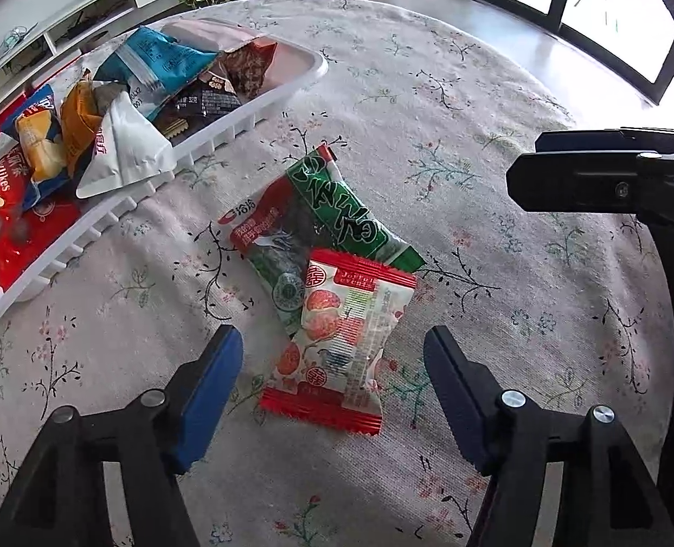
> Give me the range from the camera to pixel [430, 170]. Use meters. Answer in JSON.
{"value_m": 0.177}
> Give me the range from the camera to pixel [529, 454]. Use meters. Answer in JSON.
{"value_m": 0.050}
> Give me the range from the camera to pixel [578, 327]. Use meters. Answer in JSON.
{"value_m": 0.131}
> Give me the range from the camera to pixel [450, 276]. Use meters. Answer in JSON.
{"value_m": 0.148}
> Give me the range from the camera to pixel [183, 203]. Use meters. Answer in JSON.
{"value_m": 0.171}
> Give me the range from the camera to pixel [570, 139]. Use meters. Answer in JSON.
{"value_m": 0.136}
